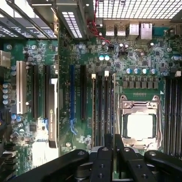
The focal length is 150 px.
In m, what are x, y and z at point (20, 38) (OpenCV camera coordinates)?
(-0.117, -0.088, 0.256)

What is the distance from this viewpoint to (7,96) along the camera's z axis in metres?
0.254

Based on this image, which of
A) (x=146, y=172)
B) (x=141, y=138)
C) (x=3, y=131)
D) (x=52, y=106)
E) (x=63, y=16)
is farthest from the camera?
(x=141, y=138)

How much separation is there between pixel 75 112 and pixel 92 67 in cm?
8.1

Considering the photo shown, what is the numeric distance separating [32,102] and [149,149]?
8.39 inches

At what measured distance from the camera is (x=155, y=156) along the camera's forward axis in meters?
0.095

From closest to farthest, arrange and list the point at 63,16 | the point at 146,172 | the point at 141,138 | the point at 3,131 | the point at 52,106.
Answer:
the point at 146,172 < the point at 63,16 < the point at 52,106 < the point at 3,131 < the point at 141,138

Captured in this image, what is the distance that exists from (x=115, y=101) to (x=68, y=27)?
0.442ft

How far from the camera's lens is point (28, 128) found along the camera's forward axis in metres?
0.263

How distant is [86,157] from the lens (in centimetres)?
9.7

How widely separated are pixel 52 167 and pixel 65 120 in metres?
0.130

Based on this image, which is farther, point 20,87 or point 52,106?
point 20,87

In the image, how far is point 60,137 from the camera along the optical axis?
0.629 ft

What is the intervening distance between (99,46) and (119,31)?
0.041m

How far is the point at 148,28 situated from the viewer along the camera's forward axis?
8.53 inches

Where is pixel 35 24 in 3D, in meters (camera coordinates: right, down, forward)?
(-0.071, -0.086, 0.197)

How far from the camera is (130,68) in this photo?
24.0 cm

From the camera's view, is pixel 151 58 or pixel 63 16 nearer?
pixel 63 16

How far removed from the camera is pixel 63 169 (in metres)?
0.086

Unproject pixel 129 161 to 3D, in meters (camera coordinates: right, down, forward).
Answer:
(0.023, 0.043, 0.088)

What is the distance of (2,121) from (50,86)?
0.344 feet

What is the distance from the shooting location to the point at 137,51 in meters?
0.245

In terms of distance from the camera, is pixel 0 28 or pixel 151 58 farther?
pixel 151 58
